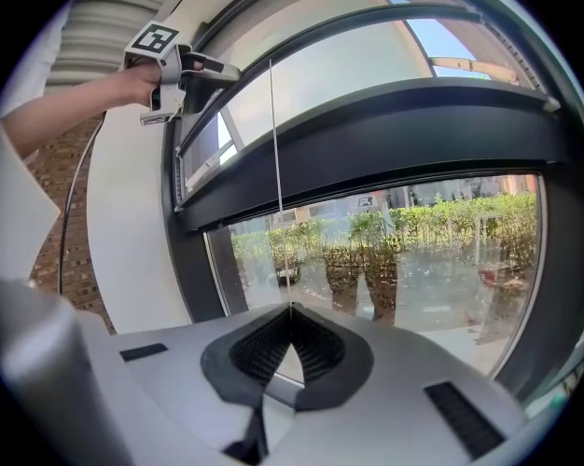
Which is further into the scene, the spot at x=211, y=147 or the spot at x=186, y=226?
The spot at x=211, y=147.
The spot at x=324, y=160 is how far from the camera?
147mm.
Say whether the spot at x=192, y=244 is located less than 700mm from the camera that shot this.
Yes.
distance from camera to the spot at x=368, y=143?
120mm.
Give me the range from the camera to the spot at x=384, y=153.
115mm.
How far away does the spot at x=279, y=313 sit from the point where this was shot?
93mm.
In the actual world, the spot at x=384, y=153 is how far from the spot at x=368, y=143?
20mm.
